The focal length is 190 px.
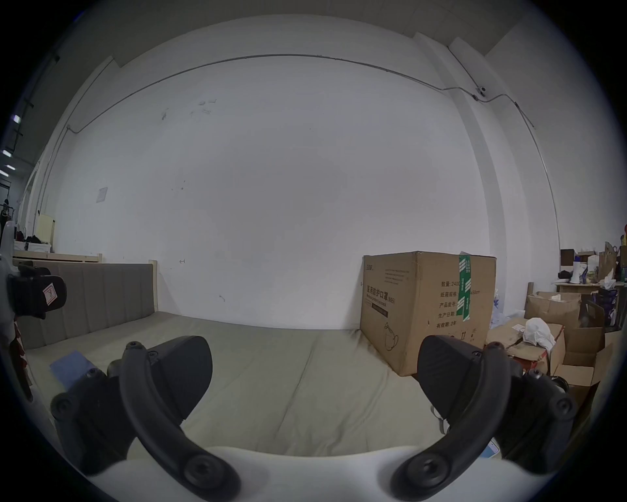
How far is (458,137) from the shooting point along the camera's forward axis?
135.7cm

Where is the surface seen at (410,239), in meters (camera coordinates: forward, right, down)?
(1.247, 0.715, -0.090)

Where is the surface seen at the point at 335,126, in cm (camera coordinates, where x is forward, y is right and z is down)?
(125.7, 18.0, -99.2)

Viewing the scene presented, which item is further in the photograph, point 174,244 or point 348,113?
point 348,113

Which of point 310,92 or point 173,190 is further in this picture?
point 310,92

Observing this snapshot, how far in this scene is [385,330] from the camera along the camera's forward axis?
2.569 feet

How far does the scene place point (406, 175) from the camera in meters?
1.273

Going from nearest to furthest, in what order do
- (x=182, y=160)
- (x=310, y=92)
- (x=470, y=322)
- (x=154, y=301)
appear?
(x=470, y=322), (x=154, y=301), (x=182, y=160), (x=310, y=92)

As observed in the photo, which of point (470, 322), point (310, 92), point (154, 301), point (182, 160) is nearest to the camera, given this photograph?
point (470, 322)

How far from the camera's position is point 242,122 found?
1.205 meters

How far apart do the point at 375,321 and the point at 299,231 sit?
2.336ft

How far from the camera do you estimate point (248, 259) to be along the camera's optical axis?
3.780ft

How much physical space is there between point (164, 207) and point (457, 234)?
2.416 meters

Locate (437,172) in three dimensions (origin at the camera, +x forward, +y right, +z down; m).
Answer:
(1.300, 1.091, -0.691)

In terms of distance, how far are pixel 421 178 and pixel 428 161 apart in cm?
23.1

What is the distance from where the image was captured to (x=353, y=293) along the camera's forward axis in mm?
1193

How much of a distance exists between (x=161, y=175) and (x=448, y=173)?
2.527 metres

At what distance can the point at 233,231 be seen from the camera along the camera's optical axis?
3.786 feet

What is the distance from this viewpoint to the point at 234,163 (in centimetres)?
118.1

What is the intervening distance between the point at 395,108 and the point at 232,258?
193.8cm

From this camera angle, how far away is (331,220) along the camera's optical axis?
121.0 centimetres

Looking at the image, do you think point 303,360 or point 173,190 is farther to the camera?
point 173,190

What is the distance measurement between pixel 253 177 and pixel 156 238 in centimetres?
89.6
